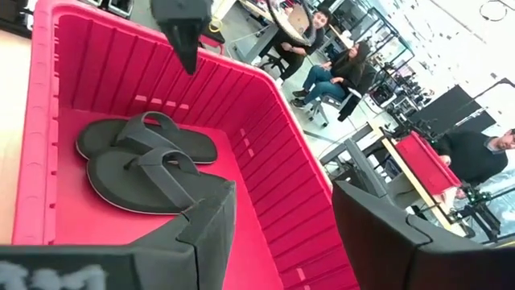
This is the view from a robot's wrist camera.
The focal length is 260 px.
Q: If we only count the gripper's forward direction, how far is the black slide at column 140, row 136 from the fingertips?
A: 35.2 cm
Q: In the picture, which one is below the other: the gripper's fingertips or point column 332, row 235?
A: point column 332, row 235
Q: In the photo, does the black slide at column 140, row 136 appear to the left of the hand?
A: yes
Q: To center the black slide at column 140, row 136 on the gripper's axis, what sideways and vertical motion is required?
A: 22.6 cm to the left / 9.2 cm down
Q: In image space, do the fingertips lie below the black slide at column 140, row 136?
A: yes
